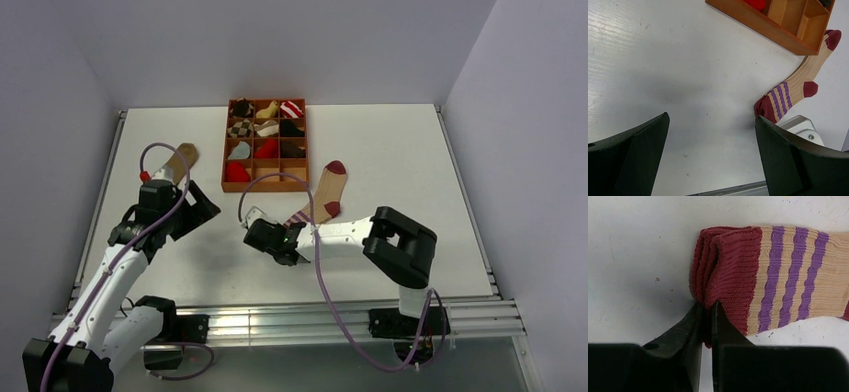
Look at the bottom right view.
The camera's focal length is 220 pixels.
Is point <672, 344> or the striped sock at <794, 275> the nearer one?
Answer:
point <672, 344>
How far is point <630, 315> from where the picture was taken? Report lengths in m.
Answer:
0.133
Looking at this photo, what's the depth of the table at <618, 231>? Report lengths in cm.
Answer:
11.1
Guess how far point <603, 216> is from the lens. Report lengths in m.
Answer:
0.105
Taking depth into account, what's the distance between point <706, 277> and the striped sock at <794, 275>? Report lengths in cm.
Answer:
7.3
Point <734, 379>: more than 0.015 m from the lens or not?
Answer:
Yes
